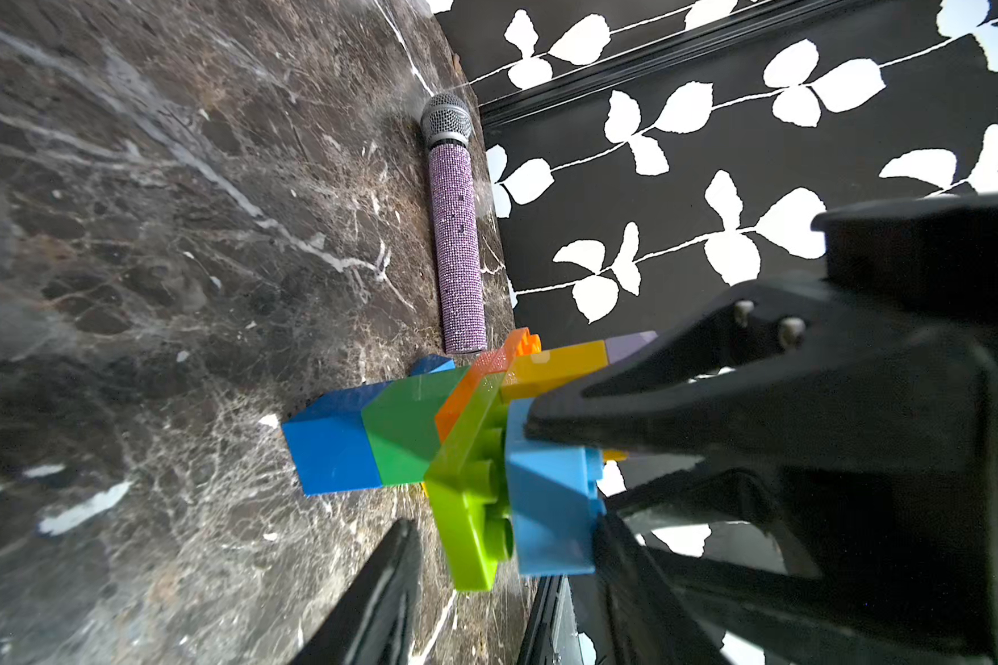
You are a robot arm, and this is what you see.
Lining my fingers up with the green block at (413, 439) takes a sideways move of 34 mm left.
Lining my fingers up with the light-blue brick at (550, 510) takes a sideways move of 12 mm right.
Lining my fingers up with the lime plate at (468, 514) takes a sideways move of 8 mm left.
For the fingertips to be even with the green block at (413, 439), the arm must advance 49 mm.
